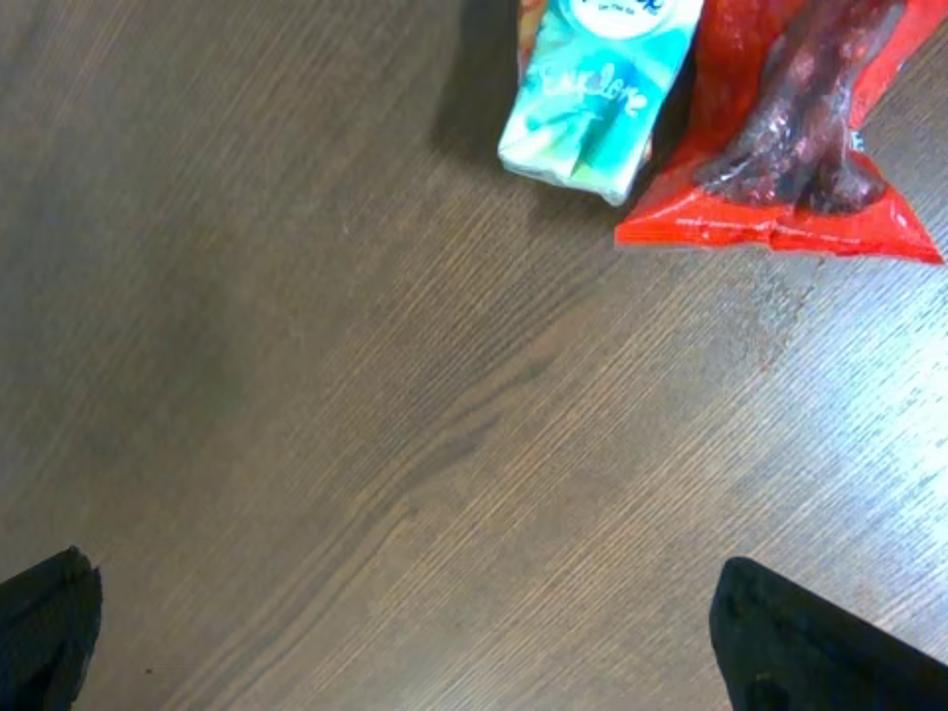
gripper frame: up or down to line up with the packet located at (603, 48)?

up

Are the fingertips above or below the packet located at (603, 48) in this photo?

below

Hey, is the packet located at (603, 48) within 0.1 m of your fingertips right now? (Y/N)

N

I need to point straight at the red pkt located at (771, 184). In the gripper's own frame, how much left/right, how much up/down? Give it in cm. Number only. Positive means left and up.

(-12.8, 3.2)

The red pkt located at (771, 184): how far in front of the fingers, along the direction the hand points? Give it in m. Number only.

0.156

